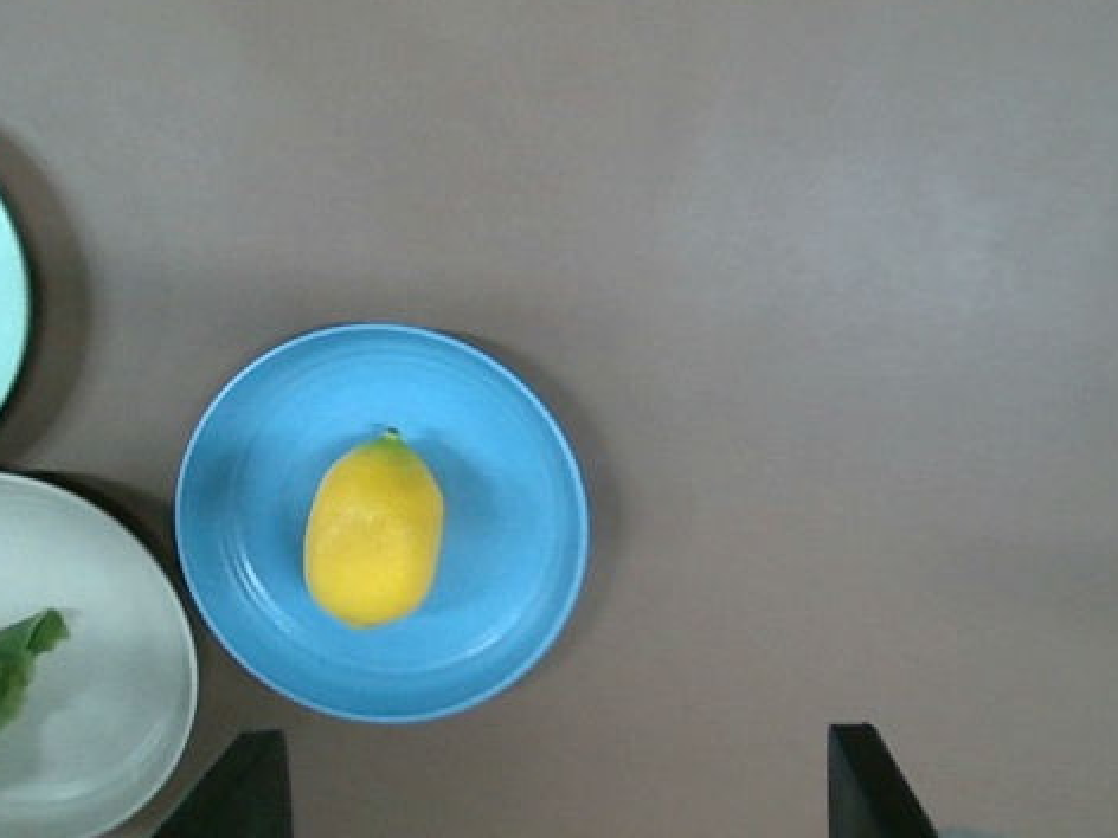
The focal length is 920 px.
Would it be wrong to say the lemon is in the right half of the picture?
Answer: yes
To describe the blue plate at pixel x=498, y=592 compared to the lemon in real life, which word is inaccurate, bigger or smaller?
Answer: smaller
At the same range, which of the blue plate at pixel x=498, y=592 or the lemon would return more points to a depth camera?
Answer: the blue plate
